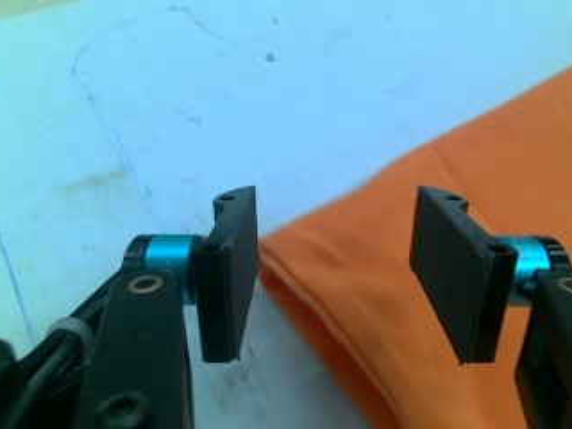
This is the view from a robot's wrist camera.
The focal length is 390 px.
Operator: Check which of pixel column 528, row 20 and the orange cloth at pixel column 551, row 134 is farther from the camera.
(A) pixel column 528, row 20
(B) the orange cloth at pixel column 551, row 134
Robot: (A)
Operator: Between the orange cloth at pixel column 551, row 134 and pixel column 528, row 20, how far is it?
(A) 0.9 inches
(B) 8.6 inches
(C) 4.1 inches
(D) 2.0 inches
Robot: (C)
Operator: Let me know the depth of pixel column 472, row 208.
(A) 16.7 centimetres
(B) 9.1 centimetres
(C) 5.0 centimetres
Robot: (A)
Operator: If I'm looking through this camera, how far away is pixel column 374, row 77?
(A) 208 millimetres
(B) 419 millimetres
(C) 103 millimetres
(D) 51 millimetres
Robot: (A)
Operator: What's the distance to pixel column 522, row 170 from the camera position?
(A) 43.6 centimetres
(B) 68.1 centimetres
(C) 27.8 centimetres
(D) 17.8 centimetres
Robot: (D)
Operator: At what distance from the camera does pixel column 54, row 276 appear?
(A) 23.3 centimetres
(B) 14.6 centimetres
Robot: (B)
